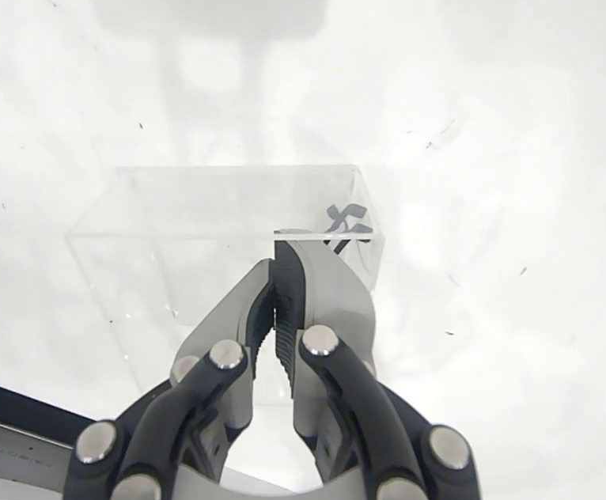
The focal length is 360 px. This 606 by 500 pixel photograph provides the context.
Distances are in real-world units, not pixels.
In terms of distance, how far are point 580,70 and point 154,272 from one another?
17.1 centimetres

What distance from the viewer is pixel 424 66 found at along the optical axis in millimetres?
112

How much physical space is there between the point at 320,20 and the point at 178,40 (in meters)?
0.043

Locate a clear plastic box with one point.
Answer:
(147,238)

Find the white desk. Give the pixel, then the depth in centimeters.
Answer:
(528, 100), 11.9 centimeters

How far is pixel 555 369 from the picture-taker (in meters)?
0.203

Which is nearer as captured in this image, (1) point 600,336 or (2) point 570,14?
(2) point 570,14

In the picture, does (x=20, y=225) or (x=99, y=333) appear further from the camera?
(x=99, y=333)

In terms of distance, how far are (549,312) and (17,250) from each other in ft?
0.819

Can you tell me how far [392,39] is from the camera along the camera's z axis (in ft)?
0.351

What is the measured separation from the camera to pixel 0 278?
160 millimetres

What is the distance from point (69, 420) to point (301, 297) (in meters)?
0.619

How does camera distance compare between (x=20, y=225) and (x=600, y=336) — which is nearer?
(x=20, y=225)

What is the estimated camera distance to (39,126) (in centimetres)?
11.7

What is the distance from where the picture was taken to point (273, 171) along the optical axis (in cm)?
12.9

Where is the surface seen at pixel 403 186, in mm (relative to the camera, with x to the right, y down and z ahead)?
(36, -24, 135)

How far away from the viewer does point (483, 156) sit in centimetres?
12.9

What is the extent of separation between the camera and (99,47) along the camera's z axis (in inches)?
4.10

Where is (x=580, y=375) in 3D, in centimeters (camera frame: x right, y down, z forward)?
(15.0, 6.9, 20.7)
